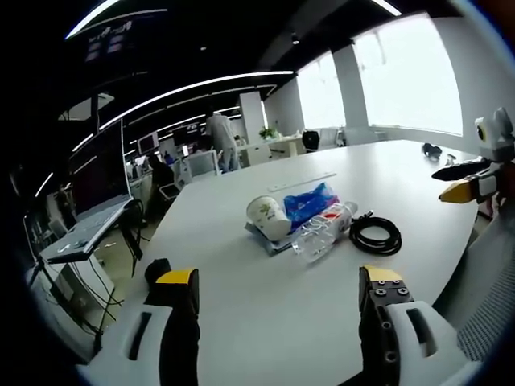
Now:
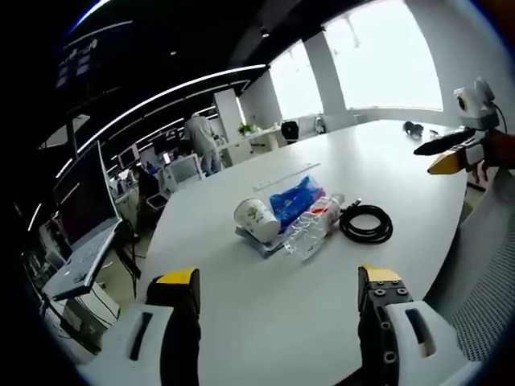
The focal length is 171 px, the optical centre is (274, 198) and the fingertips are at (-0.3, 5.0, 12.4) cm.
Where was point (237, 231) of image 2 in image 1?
[247, 226]
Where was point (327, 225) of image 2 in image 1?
[337, 231]
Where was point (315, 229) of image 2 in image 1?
[325, 234]
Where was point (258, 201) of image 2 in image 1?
[272, 199]
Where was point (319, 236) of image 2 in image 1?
[327, 241]
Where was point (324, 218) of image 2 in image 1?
[335, 224]
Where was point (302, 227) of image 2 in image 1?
[312, 228]
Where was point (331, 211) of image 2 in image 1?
[342, 218]
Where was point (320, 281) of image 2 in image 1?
[324, 285]
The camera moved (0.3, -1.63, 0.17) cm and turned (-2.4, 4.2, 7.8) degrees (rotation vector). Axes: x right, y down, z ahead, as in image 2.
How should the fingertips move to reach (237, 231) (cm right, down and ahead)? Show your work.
In image 1: (247, 226)
Lens distortion: small
Without the rotation = (247, 226) rotated by (2.4, -4.2, -7.8) degrees = (238, 223)
Disparity in y = 223 − 231 = -8 px, too small to triangulate
Depth by eye ≈ 35.8 cm
Right of the camera ≈ -7.8 cm
Down from the camera ≈ 7.1 cm
Offset = (right, down, depth) − fingertips = (-7.8, 7.1, 35.8) − (-0.3, 5.0, 12.4) = (-7.5, 2.1, 23.4) cm
Would closing now pinch that exact spot? no
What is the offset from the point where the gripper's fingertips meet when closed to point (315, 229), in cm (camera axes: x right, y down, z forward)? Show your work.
In image 1: (325, 234)
Lens distortion: small
Without the rotation = (325, 234) rotated by (2.4, -4.2, -7.8) degrees = (315, 220)
Disparity in y = 220 − 229 = -9 px, too small to triangulate
Depth by eye ≈ 28.4 cm
Right of the camera ≈ 7.1 cm
Down from the camera ≈ 5.4 cm
Offset = (right, down, depth) − fingertips = (7.1, 5.4, 28.4) − (-0.3, 5.0, 12.4) = (7.4, 0.4, 16.0) cm
Would closing now pinch that exact spot? no
